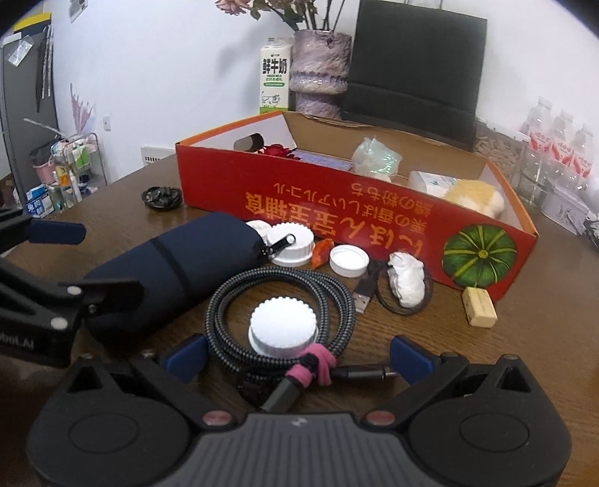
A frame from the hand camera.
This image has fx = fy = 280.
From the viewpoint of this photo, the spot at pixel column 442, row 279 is 205 millimeters away.
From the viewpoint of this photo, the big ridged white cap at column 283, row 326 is 153 millimeters away.
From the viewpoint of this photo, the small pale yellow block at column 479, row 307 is 174 millimeters away.
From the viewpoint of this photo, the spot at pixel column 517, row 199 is 195 millimeters away.
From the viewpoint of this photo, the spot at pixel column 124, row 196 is 313 millimeters away.
